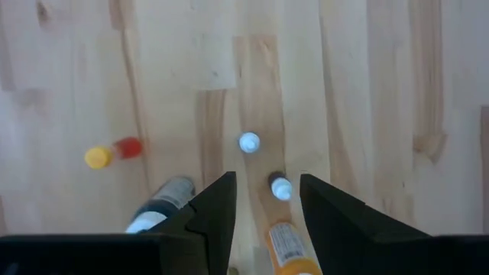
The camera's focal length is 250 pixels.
How much more forward travel do the fingers need to be level with the orange-labelled bottle at (288, 248), in centimetres? Tell me briefly.
=> 6.7 centimeters or so.
How much more must the gripper move forward for its fingers to be level with the dark bottle at (163, 200), in centimetres? Tell me briefly.
=> Around 6.1 centimeters to go.
Sideways and up-down adjustment to point the claw at the orange-labelled bottle at (288, 248), in centimetres? Answer in a sentence.
=> I'd say 2.5 centimeters right and 10.1 centimeters down.
If the gripper moves 6 centimeters in the direction it points, is it still short of the white-capped small bottle at (281, 188), or not?
=> Yes.
Before grasping the white-capped small bottle at (281, 188), should you move the gripper right?
=> Yes.
What translation, sideways and vertical only, points the jaws at the dark bottle at (163, 200), in centimetres? Tell me briefly.
=> Approximately 7.3 centimeters left and 5.0 centimeters down.
